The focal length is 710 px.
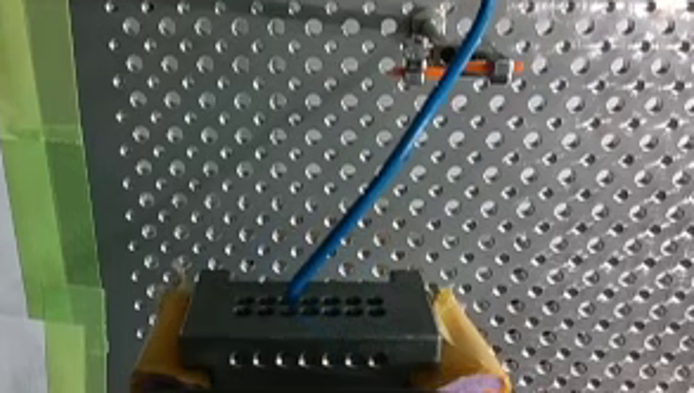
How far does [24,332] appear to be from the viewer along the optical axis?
449mm

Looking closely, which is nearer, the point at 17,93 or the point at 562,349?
the point at 17,93

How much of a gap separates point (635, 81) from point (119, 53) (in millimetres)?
277

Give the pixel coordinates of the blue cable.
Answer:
(403, 143)

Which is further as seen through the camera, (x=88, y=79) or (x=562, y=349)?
(x=562, y=349)

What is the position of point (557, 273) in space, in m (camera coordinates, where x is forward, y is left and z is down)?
(0.425, -0.123, 0.045)

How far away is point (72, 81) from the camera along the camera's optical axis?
39.6cm

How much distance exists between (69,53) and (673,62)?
323 mm

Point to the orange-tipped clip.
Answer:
(439, 65)

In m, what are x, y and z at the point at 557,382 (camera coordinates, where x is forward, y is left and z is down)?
(0.446, -0.129, 0.114)

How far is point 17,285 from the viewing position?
0.438 metres

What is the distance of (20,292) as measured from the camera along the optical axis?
1.441 ft

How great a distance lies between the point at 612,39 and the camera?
0.380 m

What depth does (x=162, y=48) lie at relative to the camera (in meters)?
0.389

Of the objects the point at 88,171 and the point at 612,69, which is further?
the point at 88,171

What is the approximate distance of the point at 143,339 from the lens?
446 millimetres

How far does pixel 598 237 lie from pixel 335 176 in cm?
15.3

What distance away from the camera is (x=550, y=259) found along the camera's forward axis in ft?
1.373

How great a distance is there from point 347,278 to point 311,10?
15.6 centimetres

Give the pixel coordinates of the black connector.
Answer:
(311, 306)
